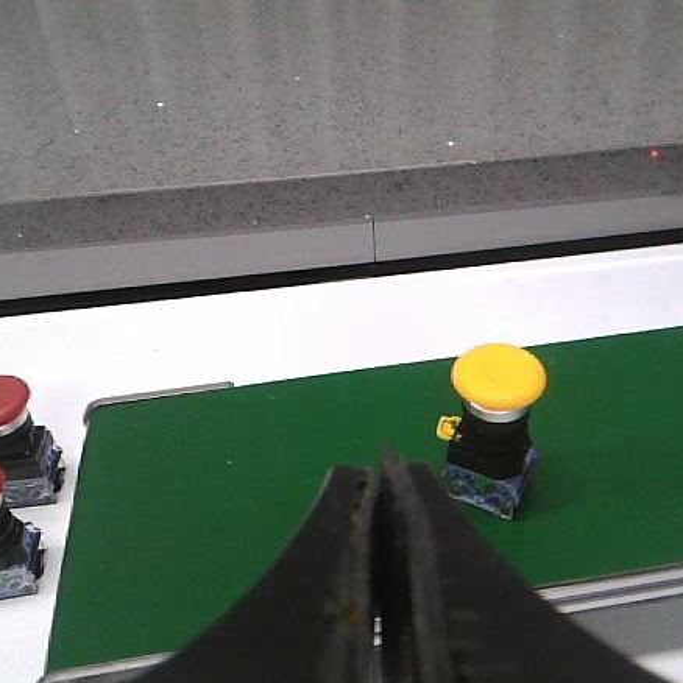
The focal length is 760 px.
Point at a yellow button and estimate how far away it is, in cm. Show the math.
Location: (496, 375)
Opposite edges: (452, 376), (546, 376)
Apparent size = 546 − 452 = 94 px
Physical size ≈ 3.8 cm
Depth = focal length × physical size ÷ apparent size = 760 × 3.8 ÷ 94 = 30.7 cm
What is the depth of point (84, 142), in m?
0.598
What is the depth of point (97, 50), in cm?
76.2
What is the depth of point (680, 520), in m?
0.340
